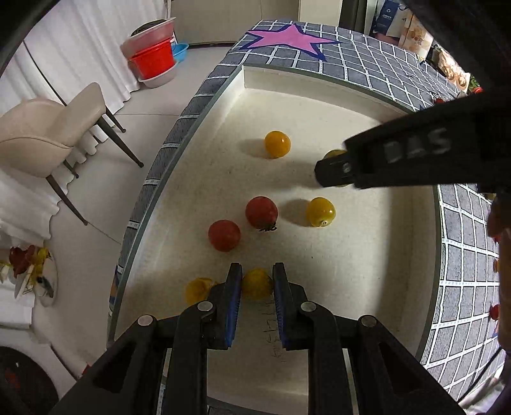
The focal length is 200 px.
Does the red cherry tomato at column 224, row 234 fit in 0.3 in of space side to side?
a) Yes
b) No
b)
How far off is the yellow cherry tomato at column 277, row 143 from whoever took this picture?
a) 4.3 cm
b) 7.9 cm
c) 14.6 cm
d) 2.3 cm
c)
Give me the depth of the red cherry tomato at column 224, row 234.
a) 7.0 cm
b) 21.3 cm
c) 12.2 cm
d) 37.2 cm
c)
